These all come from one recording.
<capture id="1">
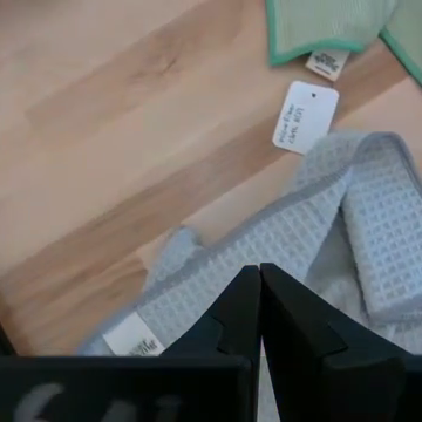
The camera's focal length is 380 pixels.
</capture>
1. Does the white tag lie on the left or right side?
Right.
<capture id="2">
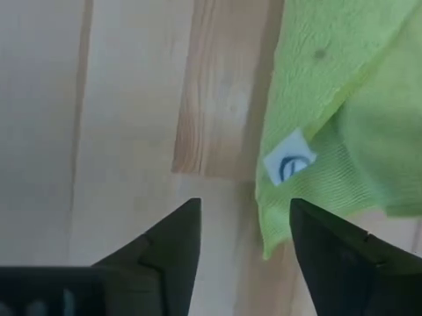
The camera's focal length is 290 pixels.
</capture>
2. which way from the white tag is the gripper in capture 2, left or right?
Left.
